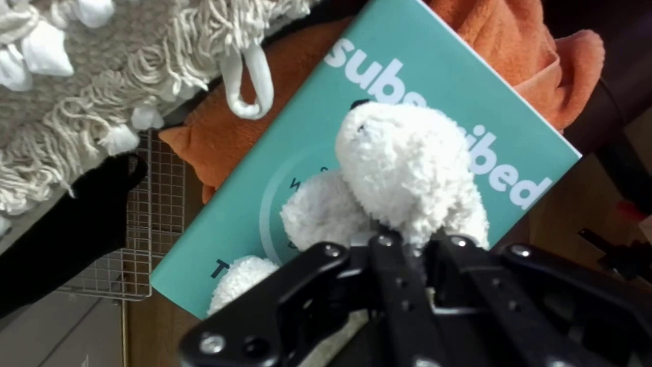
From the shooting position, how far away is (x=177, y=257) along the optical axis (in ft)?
0.80

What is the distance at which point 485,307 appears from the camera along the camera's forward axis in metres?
0.09

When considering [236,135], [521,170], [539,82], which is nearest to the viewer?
[521,170]

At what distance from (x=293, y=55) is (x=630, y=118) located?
464 millimetres

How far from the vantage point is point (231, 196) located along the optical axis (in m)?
0.23

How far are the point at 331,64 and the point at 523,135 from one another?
12.2 cm

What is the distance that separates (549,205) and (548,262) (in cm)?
125.1

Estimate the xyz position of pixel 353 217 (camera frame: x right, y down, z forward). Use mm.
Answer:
(11, 14, 162)

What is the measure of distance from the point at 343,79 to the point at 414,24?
49 millimetres

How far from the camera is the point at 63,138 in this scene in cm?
16.4

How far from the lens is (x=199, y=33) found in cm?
16.2

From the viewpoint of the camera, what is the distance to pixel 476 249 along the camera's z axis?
0.12 m

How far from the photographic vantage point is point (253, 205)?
234 mm

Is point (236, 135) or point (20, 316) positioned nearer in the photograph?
point (236, 135)

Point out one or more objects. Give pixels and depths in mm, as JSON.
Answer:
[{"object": "book", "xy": [286, 143], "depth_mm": 225}, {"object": "white stuffed toy", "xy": [398, 174], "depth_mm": 140}]

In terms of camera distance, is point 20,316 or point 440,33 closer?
point 440,33

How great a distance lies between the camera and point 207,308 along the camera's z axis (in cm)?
25.1

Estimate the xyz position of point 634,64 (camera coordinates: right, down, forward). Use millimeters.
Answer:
(365, -143, 447)
